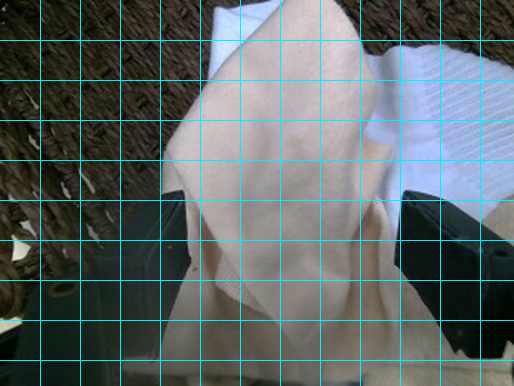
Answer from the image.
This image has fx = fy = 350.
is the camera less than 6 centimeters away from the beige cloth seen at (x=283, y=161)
No
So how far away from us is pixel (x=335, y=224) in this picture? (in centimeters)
11.9 centimeters
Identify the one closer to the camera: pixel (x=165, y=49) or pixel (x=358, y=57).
Pixel (x=358, y=57)
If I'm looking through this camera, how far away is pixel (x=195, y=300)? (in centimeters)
9.9 centimeters
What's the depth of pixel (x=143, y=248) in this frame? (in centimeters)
7.1 centimeters
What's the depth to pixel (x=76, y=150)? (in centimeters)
17.2 centimeters
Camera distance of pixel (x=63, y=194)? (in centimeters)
16.0 centimeters
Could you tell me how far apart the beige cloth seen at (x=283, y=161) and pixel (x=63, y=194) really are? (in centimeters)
10.7 centimeters
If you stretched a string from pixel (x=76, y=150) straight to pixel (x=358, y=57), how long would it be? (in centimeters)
13.7 centimeters
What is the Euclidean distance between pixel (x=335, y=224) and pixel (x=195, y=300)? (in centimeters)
5.2 centimeters
